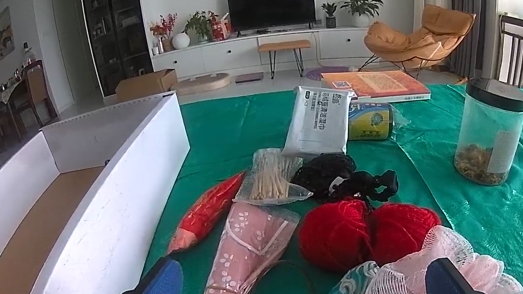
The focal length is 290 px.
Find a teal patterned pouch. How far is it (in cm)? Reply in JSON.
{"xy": [349, 290], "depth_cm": 19.1}
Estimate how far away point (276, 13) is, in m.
2.542
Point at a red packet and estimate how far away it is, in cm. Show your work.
Pixel: (210, 212)
Endpoints: (194, 202), (217, 221)
Size in pixels = √((217 - 194)² + (221 - 202)²) = 30 px
Actual size ≈ 3.0 cm
Depth = focal length × actual size / size in pixels = 290 × 3.0 / 30 = 29.0 cm
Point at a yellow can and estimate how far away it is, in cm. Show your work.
Pixel: (370, 122)
Endpoints: (370, 106), (370, 140)
Size in pixels = 140 - 106 = 34 px
Actual size ≈ 4.9 cm
Depth = focal length × actual size / size in pixels = 290 × 4.9 / 34 = 41.8 cm
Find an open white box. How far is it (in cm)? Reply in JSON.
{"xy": [65, 212], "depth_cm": 32.3}
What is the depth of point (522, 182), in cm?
30.6
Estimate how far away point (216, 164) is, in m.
0.398
